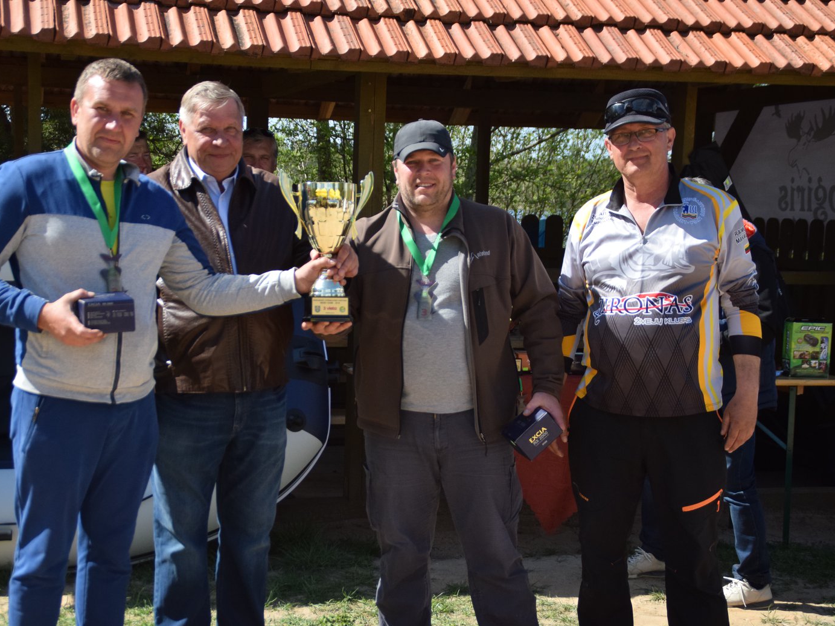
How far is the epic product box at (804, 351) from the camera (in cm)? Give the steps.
Endpoints: (807, 321), (807, 376)
True span ≈ 30.3 cm
Apparent span = 376 - 321 = 55 px
Focal length ≈ 920 px
Depth = focal length × true span / apparent span = 920 × 30.3 / 55 = 506.8 cm
